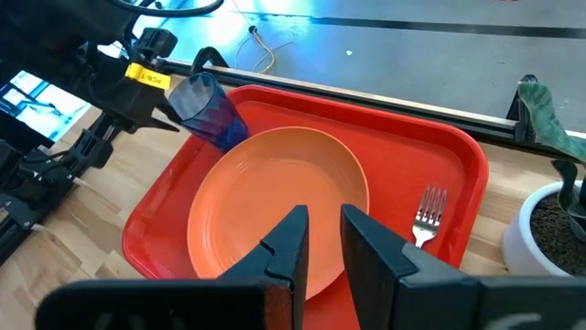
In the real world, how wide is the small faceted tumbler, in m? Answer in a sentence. To fit around the small faceted tumbler, the fingers should spread 0.076 m.
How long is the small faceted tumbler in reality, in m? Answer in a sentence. Lengthwise, the small faceted tumbler comes in at around 0.122 m.
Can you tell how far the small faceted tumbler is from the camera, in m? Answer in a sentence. The camera is separated from the small faceted tumbler by 0.409 m.
